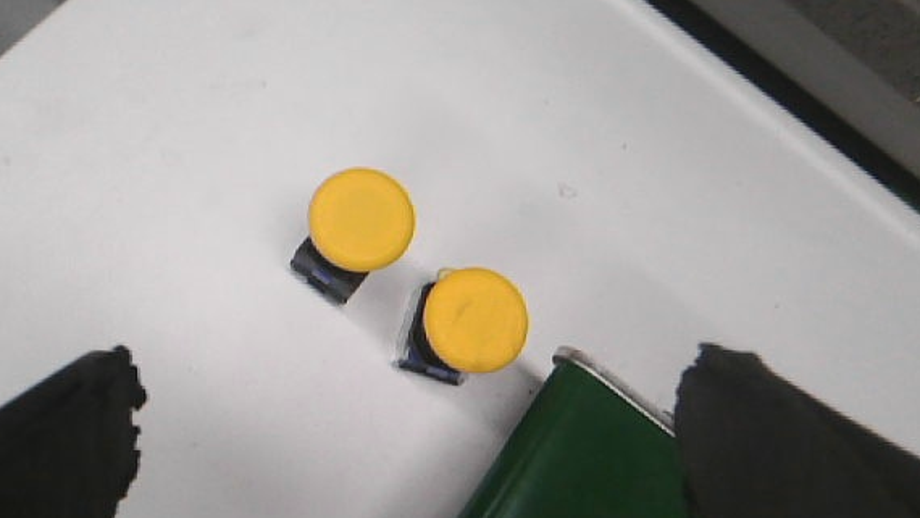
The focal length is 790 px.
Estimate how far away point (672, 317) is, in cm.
37.3
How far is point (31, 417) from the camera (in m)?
0.081
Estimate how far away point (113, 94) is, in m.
0.349
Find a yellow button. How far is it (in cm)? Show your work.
Pixel: (360, 208)
Edges: (309, 220), (414, 220)
Apparent size = 414 − 309 = 105 px
Physical size ≈ 3.7 cm
Distance = focal length × physical size / apparent size = 790 × 3.7 / 105 = 27.8 cm
